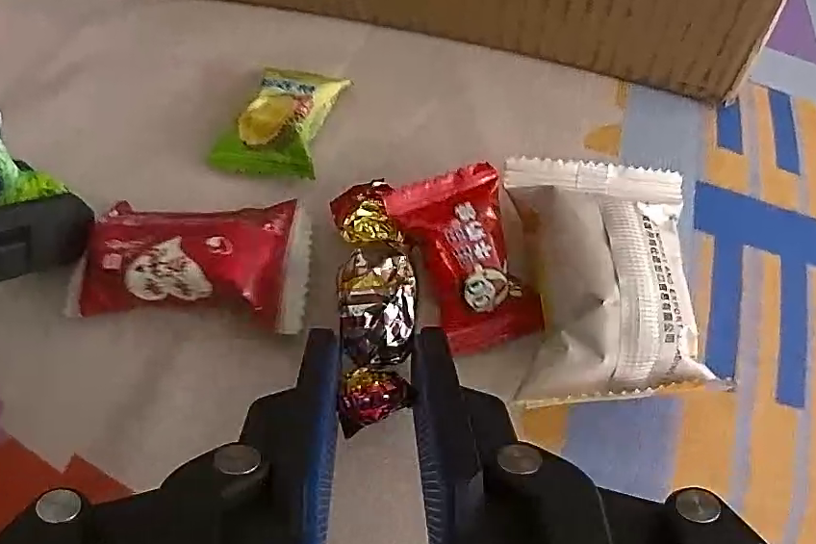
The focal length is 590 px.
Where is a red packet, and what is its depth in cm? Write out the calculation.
Location: (449, 215)
Edges: (437, 177), (493, 346)
Size in the image = sqrt((493 - 437)**2 + (346 - 177)**2) = 178 px
Physical size ~ 4.1 cm
Depth = focal length * physical size / size in the image = 590 * 4.1 / 178 = 13.6 cm
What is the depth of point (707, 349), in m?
0.129
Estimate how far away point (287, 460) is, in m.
0.076
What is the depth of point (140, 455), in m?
0.121
